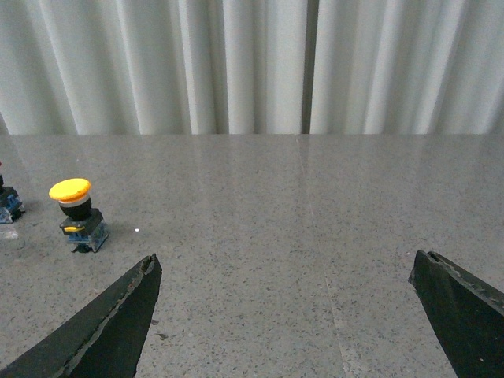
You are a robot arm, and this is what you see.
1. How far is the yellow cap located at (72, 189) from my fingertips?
28.6cm
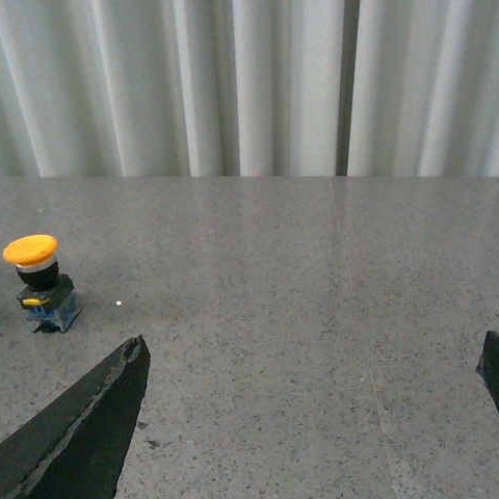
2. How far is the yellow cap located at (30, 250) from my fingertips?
28.6cm
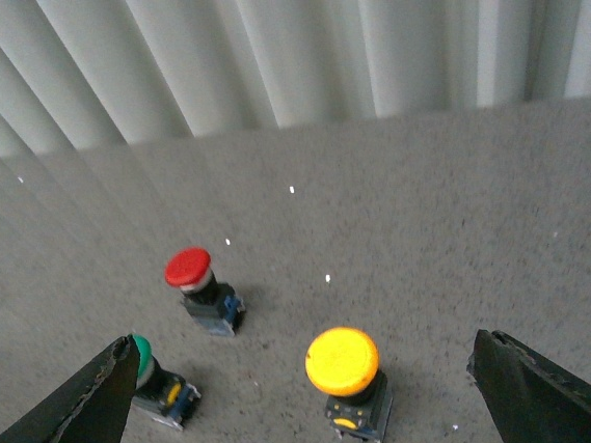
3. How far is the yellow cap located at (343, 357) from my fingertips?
12.6cm
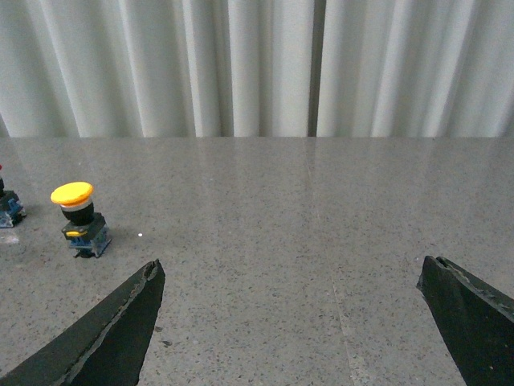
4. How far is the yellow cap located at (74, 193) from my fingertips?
28.6cm
